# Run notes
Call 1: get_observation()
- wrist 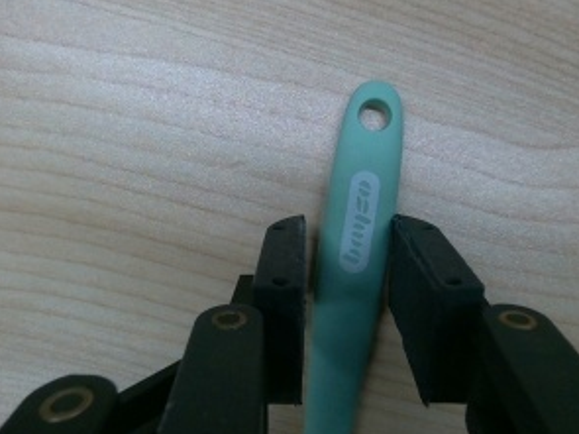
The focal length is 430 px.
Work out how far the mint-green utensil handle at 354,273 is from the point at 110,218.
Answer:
0.068 m
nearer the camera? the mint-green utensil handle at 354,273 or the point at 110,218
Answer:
the mint-green utensil handle at 354,273
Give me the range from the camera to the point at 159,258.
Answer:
0.115 m
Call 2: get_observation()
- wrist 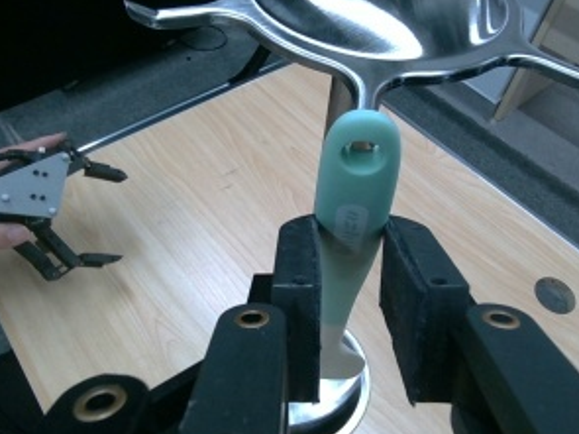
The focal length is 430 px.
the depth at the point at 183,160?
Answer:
0.613 m
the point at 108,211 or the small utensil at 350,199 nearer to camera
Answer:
the small utensil at 350,199
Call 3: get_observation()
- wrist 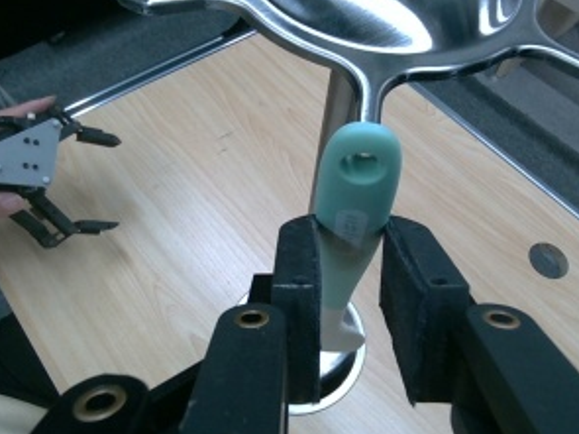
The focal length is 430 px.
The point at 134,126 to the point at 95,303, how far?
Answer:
0.250 m
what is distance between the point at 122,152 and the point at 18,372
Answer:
0.288 m
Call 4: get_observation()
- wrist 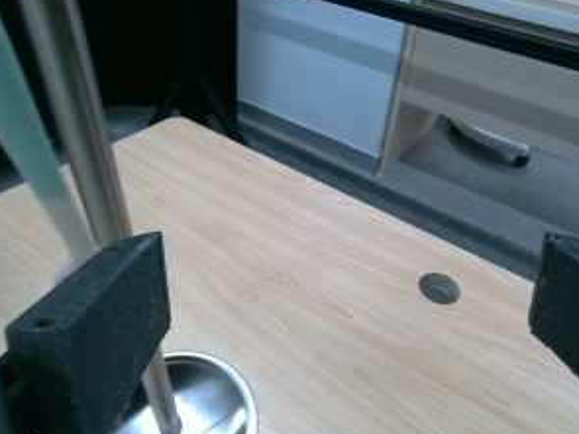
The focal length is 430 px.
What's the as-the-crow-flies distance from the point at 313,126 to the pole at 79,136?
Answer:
1.651 m
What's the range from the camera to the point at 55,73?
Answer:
0.159 m
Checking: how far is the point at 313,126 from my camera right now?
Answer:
1.781 m
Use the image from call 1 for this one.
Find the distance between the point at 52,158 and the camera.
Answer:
0.116 m
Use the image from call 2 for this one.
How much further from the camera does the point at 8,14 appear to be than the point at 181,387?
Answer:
1.221 m
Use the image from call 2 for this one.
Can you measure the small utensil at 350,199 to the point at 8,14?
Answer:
1.562 m
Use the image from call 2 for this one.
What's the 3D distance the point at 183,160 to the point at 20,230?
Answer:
0.258 m
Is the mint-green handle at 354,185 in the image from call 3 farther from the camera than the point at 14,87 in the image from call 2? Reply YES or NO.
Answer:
NO
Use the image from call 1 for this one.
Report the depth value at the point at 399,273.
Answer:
0.086 m
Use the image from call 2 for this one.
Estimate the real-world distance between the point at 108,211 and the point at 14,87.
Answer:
1.174 m
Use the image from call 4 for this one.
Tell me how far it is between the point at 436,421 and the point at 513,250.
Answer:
1.200 m
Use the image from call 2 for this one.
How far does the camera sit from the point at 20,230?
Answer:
0.390 m
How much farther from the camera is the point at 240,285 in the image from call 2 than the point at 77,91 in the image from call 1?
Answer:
0.384 m
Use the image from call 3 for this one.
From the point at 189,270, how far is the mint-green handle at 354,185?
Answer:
0.423 m
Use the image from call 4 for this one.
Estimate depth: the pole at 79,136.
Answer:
0.177 m
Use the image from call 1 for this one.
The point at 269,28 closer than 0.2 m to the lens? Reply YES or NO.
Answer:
YES
